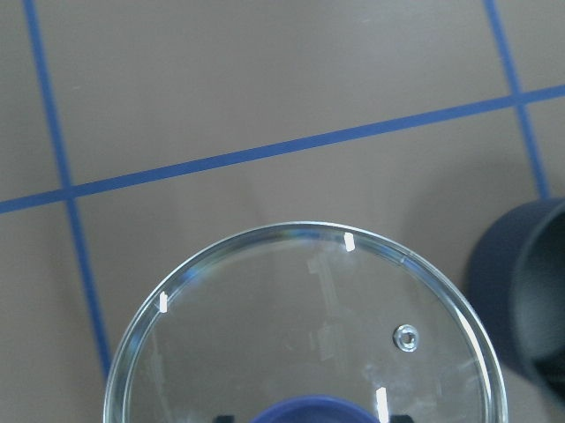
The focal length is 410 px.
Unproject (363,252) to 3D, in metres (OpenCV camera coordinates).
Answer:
(0.039, 0.019, 0.199)

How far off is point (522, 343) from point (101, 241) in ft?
1.09

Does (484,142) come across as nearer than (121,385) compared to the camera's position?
No

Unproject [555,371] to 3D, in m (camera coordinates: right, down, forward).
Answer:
(0.224, 0.130, 0.334)

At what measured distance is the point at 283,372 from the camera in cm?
19.9

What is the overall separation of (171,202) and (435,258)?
233 millimetres

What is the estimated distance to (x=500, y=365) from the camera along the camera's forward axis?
347 mm

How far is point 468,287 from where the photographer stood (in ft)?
1.15

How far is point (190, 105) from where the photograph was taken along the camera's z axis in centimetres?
35.7

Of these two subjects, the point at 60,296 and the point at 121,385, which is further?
the point at 60,296

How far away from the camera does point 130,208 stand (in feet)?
1.16

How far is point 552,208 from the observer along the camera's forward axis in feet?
0.90

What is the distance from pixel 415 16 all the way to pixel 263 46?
5.37 inches

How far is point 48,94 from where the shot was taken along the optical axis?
0.36 meters

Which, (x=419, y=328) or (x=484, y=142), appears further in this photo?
(x=484, y=142)

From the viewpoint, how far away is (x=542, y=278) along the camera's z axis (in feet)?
1.13

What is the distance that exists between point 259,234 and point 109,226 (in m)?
0.21

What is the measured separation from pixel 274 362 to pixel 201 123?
22.7 cm

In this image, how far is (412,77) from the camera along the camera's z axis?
35.9cm

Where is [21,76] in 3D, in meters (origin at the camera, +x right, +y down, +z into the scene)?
(-0.229, -0.120, 0.357)

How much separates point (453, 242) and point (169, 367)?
0.26 m
